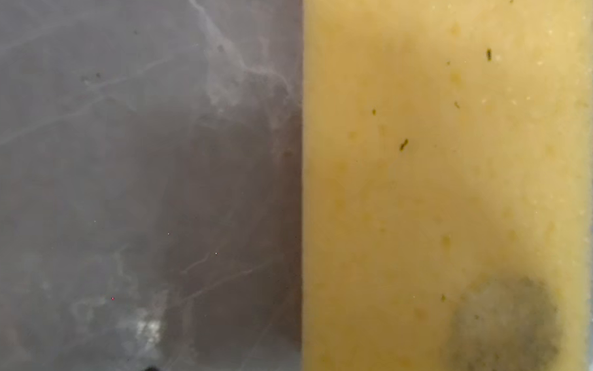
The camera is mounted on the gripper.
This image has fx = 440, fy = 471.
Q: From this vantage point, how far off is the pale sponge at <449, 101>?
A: The distance between the lens and the pale sponge at <449, 101> is 9.2 centimetres.
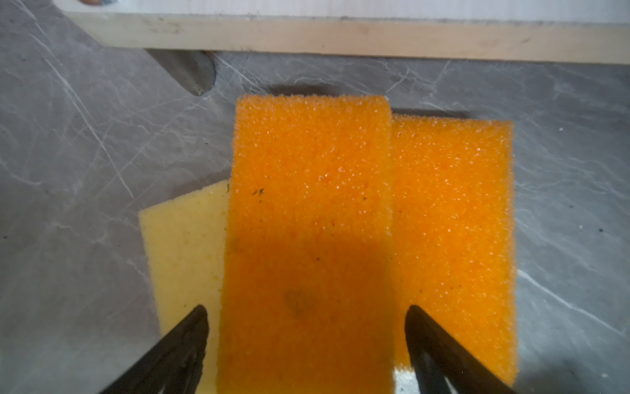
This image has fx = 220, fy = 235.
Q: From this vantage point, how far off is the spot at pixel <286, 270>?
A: The distance between the lens and the spot at pixel <286, 270> is 8.7 centimetres.
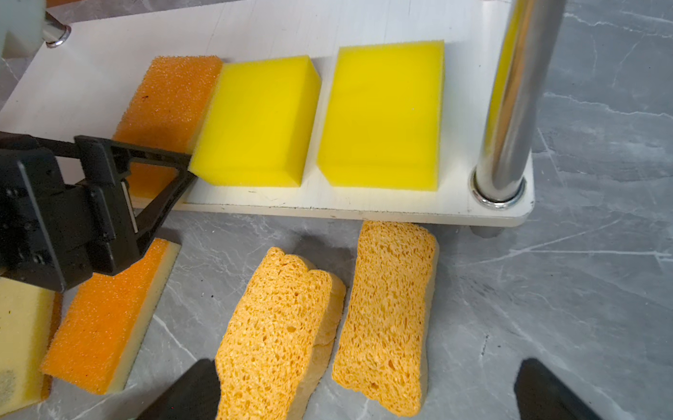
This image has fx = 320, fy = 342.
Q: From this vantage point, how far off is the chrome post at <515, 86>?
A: The distance between the lens and the chrome post at <515, 86> is 9.8 centimetres.
